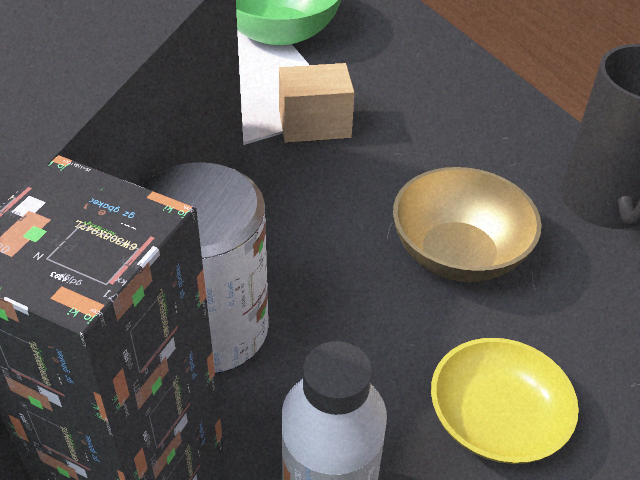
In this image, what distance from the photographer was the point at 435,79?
71.9 cm

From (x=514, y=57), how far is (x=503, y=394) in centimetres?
184.4

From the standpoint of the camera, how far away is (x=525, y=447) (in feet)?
1.53

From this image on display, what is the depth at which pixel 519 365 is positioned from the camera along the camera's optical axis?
499 mm

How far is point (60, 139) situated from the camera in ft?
1.26

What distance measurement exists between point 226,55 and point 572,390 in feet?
0.96

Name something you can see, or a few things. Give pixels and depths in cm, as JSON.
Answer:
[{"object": "block", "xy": [316, 102], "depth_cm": 62.6}]

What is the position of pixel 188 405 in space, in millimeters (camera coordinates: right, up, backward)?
(-61, -76, -384)

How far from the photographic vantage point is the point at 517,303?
0.55 meters

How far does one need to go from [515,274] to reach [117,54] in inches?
11.67

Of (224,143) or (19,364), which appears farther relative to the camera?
(224,143)

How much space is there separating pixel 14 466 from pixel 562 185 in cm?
42.0

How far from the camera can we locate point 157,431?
0.36 m

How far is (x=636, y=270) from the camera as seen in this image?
569mm

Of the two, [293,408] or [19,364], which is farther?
[293,408]

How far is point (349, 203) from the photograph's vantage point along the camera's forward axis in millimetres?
608

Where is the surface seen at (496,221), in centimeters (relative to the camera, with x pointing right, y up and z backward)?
(12.4, 1.3, -58.3)

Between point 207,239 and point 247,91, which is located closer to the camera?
point 207,239
